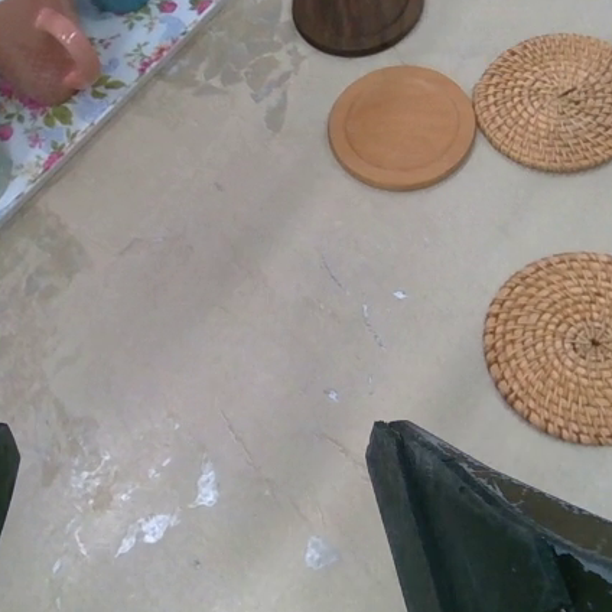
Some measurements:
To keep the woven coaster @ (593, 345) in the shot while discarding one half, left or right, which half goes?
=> Left.
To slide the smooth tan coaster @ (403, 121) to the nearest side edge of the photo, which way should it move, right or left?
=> Right.
